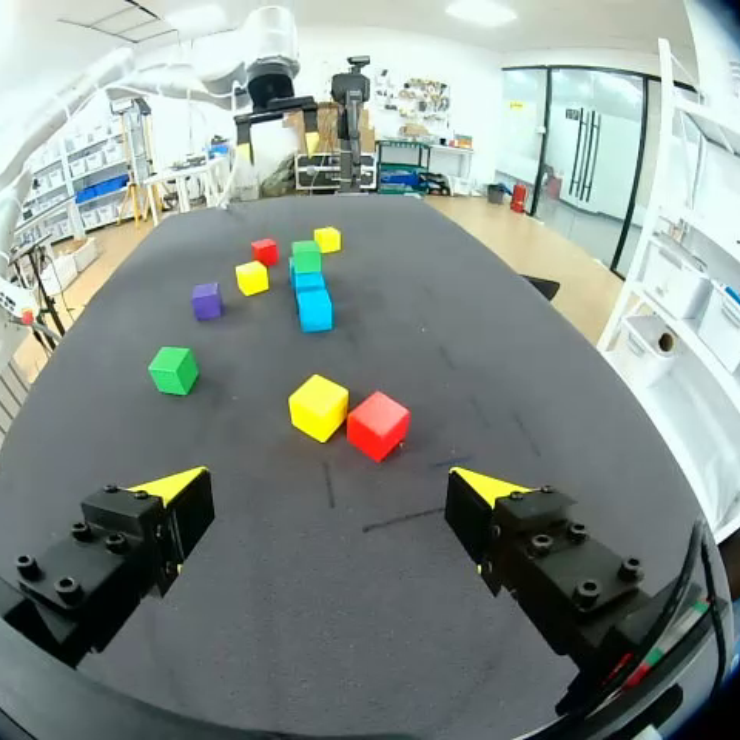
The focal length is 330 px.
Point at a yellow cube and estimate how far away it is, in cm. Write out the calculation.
Location: (319, 404)
Edges: (303, 432), (332, 381)
Size in pixels = √((332 − 303)² + (432 − 381)²) = 59 px
Actual size ≈ 4.2 cm
Depth = focal length × actual size / size in pixels = 330 × 4.2 / 59 = 23.5 cm
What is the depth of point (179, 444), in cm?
22.1
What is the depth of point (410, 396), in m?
0.261
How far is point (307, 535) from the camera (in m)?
0.175
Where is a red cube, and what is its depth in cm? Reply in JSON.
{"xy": [378, 423], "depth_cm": 20.3}
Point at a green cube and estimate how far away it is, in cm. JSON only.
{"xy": [171, 369], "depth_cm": 24.0}
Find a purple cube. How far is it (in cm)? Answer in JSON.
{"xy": [205, 296], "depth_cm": 32.8}
